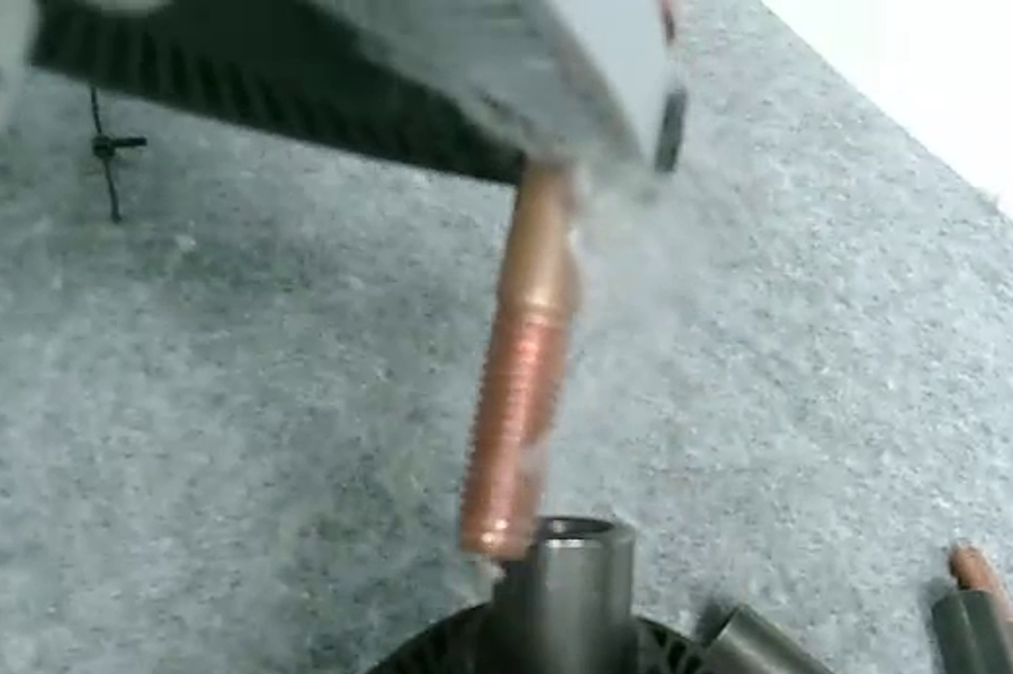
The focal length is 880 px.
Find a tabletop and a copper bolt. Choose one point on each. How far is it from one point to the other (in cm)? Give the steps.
Tabletop: pixel (176, 507), depth ≈ 19.1 cm
Copper bolt: pixel (523, 369), depth ≈ 9.6 cm
Difference across the image ≈ 8.6 cm
Depth difference = 19.1 - 9.6 = 9.5 cm
Straight-line distance = √(difference across the image² + depth difference²) = √(8.6² + 9.5²) = 12.8 cm
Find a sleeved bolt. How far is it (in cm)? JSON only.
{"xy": [1006, 663], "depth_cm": 22.3}
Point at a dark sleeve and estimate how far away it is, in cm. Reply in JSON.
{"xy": [567, 593], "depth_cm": 11.2}
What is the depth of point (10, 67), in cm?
7.4
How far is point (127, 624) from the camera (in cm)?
17.3
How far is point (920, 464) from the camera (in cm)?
28.7
